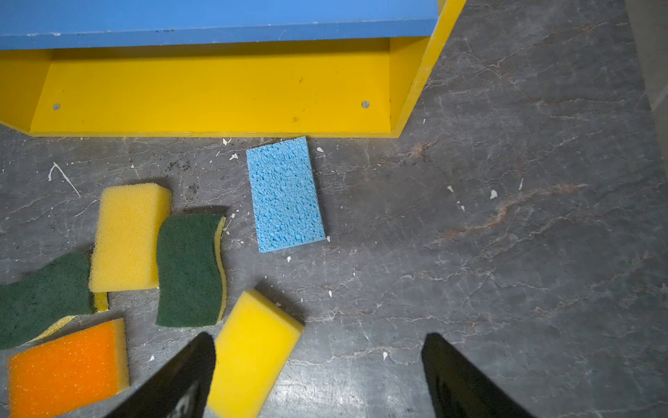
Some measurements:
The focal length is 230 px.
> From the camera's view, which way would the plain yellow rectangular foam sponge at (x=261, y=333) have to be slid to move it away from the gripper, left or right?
left
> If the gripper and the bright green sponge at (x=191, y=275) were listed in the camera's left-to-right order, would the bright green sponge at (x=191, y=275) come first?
yes
